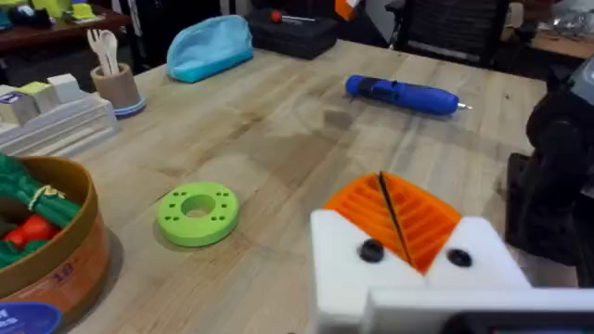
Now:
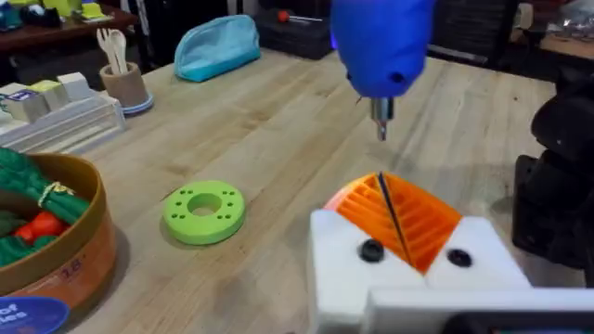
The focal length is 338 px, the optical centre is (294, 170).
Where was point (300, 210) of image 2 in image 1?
[295, 210]
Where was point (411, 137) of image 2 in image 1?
[405, 136]
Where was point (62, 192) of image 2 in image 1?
[53, 195]
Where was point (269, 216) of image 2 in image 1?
[264, 217]
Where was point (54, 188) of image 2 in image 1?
[44, 192]
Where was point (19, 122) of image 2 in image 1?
[8, 125]
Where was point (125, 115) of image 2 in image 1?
[117, 117]
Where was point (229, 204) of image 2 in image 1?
[223, 205]
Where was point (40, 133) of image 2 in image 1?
[30, 135]
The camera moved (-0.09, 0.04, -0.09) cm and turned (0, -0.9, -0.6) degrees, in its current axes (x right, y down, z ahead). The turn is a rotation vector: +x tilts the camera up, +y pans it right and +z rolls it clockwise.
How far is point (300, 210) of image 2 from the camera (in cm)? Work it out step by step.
Same point in image 1: (295, 210)
Lens distortion: small
With the camera's turn undone = (295, 210) rotated by (0, 0.9, 0.6) degrees = (300, 210)
Parallax in x = 300 − 300 = 0 px, too small to triangulate
Depth by eye ≈ 40.7 cm
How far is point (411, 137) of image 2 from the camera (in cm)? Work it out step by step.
Same point in image 1: (405, 136)
Lens distortion: small
With the camera's turn undone = (405, 136) rotated by (0, 0.9, 0.6) degrees = (411, 137)
Parallax in x = 411 − 411 = 0 px, too small to triangulate
Depth by eye ≈ 55.2 cm
